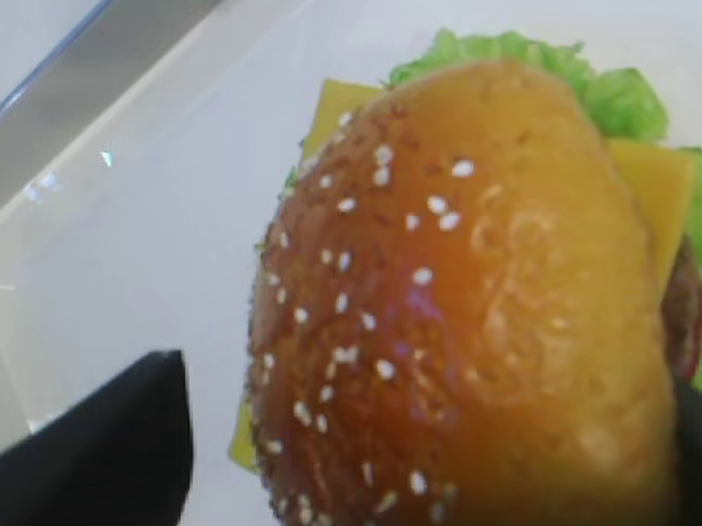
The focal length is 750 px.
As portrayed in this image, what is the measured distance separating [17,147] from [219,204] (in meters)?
0.08

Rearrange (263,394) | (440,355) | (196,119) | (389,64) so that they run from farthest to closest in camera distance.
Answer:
1. (196,119)
2. (389,64)
3. (263,394)
4. (440,355)

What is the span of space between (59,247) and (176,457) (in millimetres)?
172

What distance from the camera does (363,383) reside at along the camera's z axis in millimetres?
87

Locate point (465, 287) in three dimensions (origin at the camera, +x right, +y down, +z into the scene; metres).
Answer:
(0.013, 0.003, 0.083)

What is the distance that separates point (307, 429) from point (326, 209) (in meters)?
0.03

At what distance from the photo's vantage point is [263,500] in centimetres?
22.9

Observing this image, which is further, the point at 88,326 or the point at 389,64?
the point at 88,326

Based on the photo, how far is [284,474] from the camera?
99 mm

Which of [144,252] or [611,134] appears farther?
[144,252]

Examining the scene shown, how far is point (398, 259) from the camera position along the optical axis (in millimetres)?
87

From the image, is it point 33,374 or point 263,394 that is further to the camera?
point 33,374

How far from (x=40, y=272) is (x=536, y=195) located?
228mm

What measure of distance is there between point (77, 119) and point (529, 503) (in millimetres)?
219

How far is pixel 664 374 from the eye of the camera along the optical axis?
0.09 meters

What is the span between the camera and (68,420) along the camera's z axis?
9.5 centimetres

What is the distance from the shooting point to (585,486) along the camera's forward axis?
80 mm

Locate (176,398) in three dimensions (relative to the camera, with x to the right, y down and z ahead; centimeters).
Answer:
(-2.7, 2.1, 11.7)

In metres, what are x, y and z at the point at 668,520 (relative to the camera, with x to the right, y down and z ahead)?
(0.036, 0.029, 0.085)

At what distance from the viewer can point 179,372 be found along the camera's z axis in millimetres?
118

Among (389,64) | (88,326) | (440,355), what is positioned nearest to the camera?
(440,355)

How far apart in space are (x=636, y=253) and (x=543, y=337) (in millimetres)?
17

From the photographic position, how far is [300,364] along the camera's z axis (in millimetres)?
94
